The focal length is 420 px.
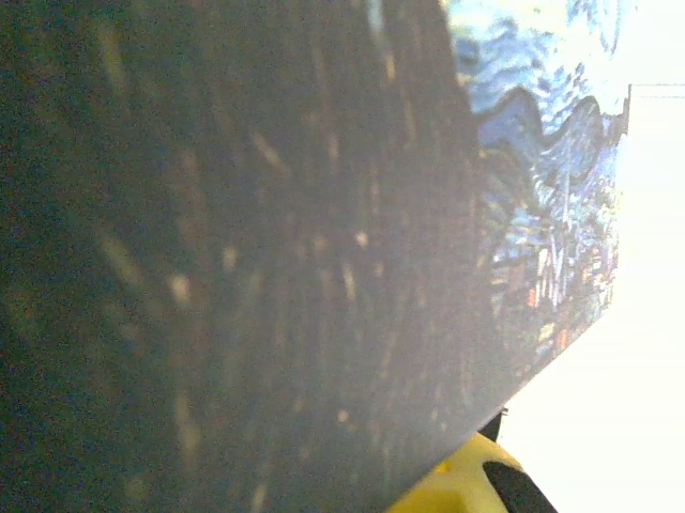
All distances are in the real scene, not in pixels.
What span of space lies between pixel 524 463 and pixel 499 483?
68.8 cm

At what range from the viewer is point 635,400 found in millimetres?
620

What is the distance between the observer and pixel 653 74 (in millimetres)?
653

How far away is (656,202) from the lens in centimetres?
66.0

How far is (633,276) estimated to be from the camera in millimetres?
648

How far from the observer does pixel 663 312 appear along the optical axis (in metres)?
0.634

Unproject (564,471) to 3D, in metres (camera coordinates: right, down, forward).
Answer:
(0.338, 0.319, 0.619)

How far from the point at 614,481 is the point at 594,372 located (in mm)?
155

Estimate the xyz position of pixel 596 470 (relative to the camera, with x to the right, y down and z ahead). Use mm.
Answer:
(382, 314, 613)

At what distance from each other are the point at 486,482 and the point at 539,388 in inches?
26.56

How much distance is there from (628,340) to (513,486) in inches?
28.45

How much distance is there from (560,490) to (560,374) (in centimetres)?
16.7

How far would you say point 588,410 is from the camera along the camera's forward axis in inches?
24.70

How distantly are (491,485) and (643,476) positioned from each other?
0.748 metres

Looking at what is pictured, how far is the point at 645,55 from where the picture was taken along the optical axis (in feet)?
1.989

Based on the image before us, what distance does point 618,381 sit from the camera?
62.8cm

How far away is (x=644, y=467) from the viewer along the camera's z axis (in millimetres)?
605

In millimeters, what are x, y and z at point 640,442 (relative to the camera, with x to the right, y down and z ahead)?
(444, 272, 611)
